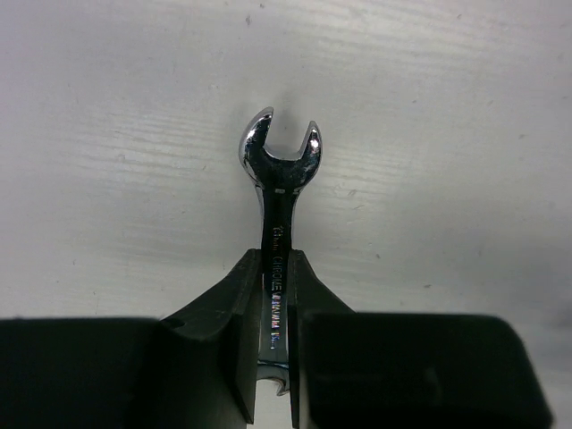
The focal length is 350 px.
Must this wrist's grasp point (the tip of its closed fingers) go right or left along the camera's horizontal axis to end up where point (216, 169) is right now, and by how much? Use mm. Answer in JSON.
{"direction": "left", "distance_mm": 24}

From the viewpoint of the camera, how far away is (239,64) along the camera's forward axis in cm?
12.9

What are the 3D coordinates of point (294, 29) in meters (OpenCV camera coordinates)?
(0.002, -0.068, 0.125)

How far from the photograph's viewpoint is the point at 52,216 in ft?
0.494

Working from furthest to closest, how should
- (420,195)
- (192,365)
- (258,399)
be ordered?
1. (258,399)
2. (420,195)
3. (192,365)

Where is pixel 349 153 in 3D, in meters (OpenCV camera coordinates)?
(0.026, -0.027, 0.145)

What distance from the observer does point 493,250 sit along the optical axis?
169 mm

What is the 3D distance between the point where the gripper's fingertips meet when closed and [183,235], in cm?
4.3

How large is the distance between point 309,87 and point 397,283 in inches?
4.08

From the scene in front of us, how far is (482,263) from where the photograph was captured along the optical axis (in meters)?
0.172

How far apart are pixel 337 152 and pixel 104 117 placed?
9.3cm

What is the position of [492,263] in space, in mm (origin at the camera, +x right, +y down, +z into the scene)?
(102, 22, 172)

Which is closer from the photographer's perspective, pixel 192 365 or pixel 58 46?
pixel 192 365

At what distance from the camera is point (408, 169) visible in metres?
0.149

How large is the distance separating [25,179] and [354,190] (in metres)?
0.138

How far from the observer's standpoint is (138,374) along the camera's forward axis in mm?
36

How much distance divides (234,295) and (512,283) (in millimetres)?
156

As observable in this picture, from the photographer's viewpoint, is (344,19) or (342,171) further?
(342,171)

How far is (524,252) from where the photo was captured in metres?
0.171

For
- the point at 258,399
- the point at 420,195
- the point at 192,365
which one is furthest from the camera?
the point at 258,399

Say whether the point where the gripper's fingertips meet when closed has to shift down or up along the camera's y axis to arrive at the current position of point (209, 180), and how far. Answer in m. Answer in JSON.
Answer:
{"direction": "up", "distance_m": 0.033}

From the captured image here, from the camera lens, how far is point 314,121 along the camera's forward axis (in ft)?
0.456

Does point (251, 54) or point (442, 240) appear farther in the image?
point (442, 240)

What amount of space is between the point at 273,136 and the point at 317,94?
0.024m

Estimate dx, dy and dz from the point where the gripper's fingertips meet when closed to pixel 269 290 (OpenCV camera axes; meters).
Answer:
(-0.002, 0.013, -0.005)

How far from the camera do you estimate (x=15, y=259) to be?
0.159m

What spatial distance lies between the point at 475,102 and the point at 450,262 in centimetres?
7.5
